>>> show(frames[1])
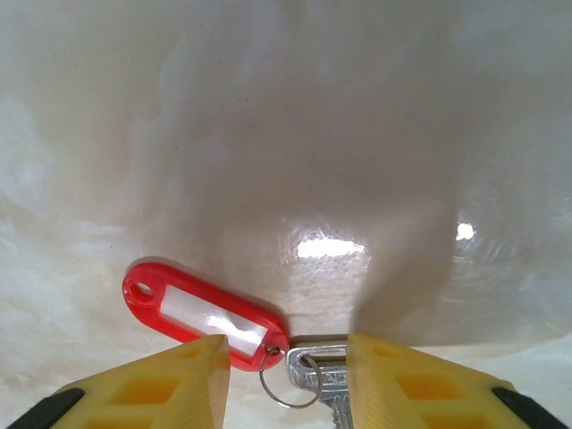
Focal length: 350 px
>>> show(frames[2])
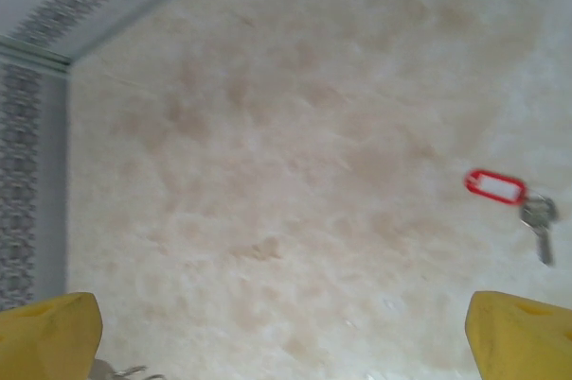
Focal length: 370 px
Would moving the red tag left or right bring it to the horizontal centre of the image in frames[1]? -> Right.
